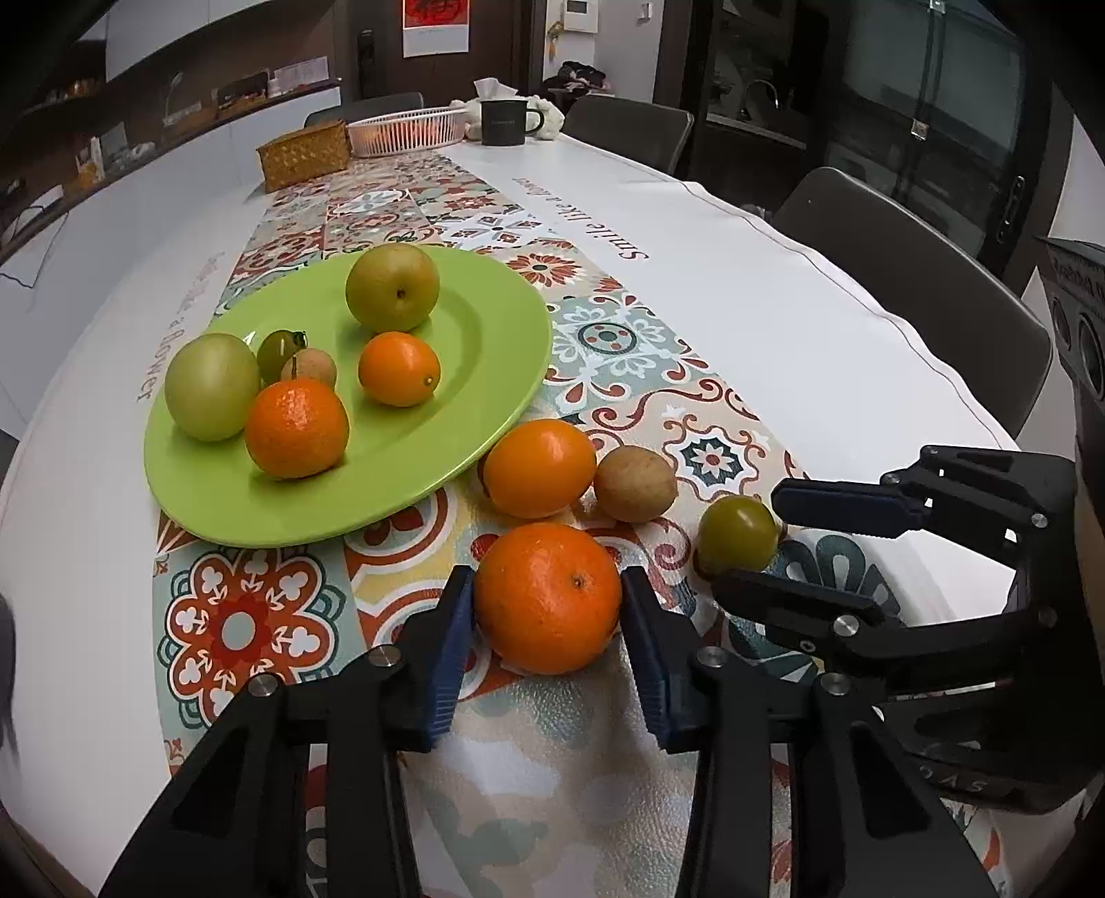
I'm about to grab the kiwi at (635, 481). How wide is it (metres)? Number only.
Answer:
0.028
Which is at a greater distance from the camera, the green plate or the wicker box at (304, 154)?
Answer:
wicker box
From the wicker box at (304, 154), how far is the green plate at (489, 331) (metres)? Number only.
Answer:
0.677
